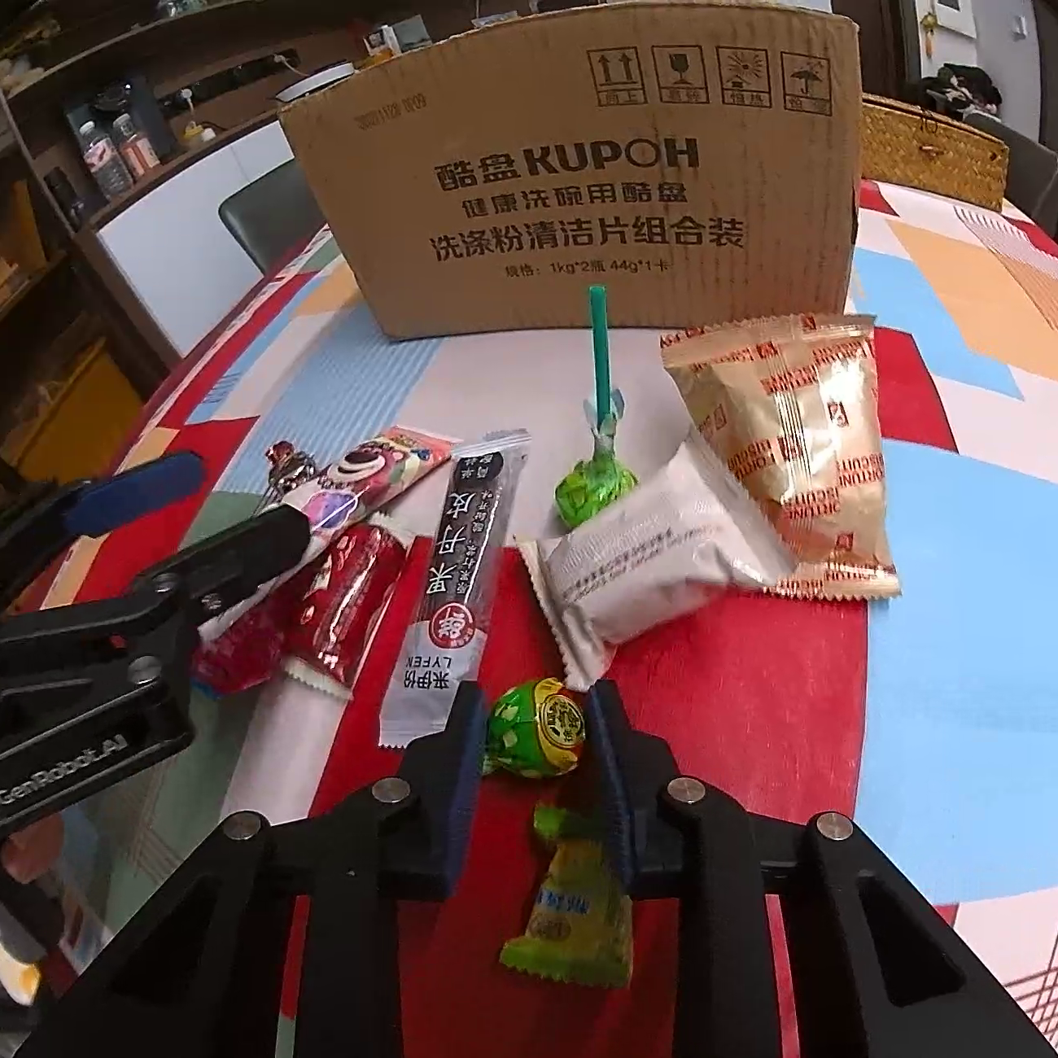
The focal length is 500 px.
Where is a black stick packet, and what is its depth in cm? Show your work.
Location: (461, 570)
Edge pixels: (425, 581), (492, 600)
Size in pixels = √((492 − 425)² + (600 − 581)²) = 70 px
Real size ≈ 2.1 cm
Depth = focal length × real size ÷ size in pixels = 500 × 2.1 ÷ 70 = 15.0 cm
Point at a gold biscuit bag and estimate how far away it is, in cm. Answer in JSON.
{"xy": [798, 440], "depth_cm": 11.6}
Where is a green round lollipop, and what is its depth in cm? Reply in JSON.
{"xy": [538, 729], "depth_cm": 11.1}
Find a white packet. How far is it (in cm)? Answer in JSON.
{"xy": [652, 554], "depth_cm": 11.6}
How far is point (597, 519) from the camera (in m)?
0.13
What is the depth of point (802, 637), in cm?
12.6
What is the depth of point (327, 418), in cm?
23.3
